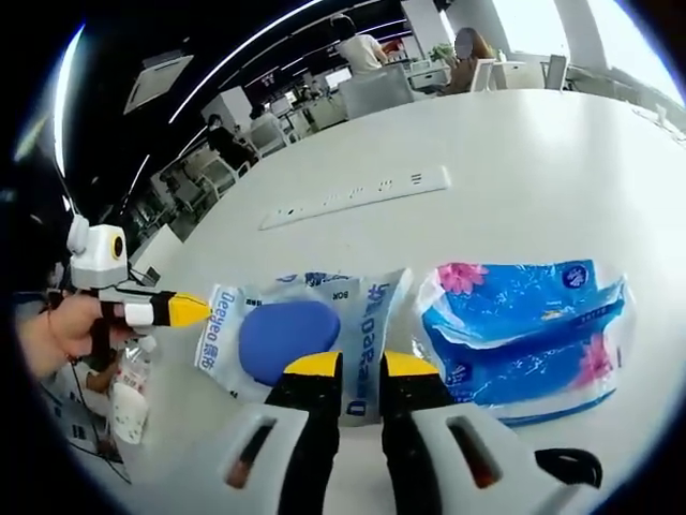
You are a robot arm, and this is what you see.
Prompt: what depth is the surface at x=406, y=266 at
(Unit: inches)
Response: 7.3 in

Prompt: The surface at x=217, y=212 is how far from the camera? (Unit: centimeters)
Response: 59.7 cm

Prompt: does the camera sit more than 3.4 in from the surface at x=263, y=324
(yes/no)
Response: yes

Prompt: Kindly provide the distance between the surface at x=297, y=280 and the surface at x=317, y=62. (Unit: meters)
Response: 3.281 m

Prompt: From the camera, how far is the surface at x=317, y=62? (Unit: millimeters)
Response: 2232 mm

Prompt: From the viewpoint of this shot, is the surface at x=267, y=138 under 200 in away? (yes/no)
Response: yes

